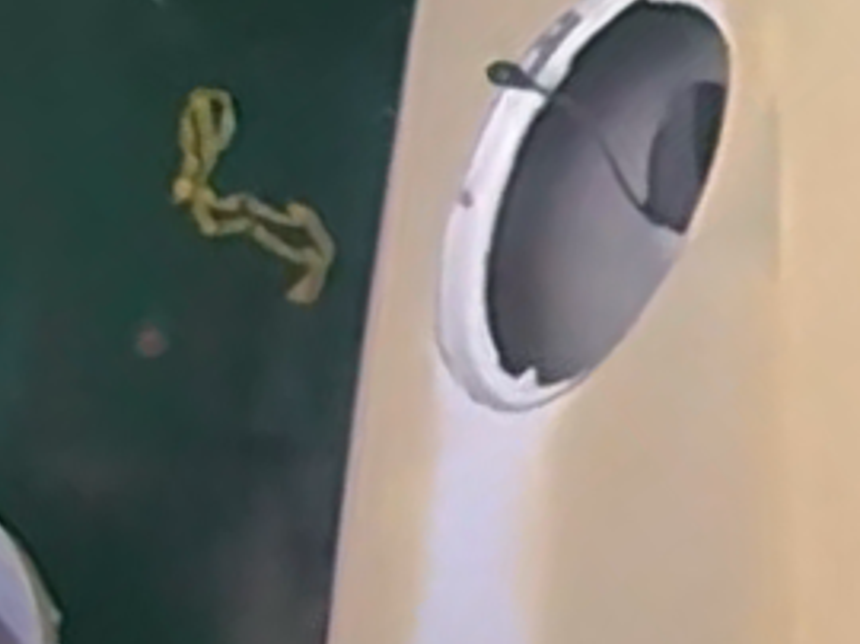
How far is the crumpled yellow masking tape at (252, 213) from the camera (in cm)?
176.3
